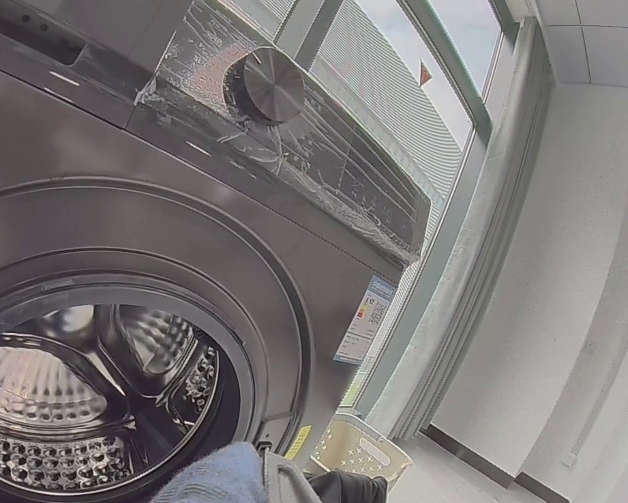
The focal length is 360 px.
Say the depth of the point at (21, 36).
roughly 143 millimeters
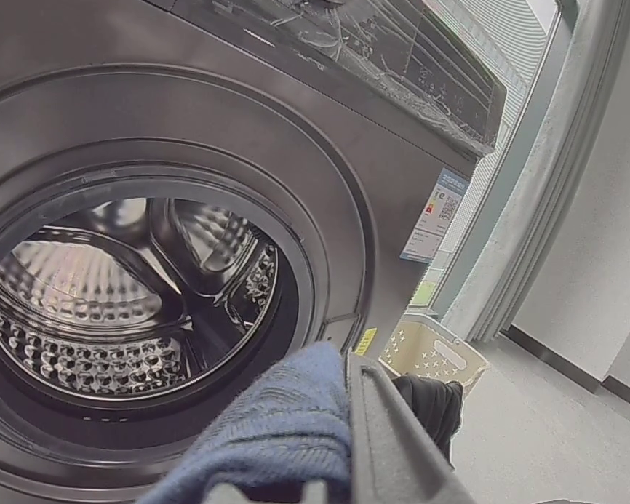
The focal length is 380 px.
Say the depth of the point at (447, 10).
roughly 1142 millimeters
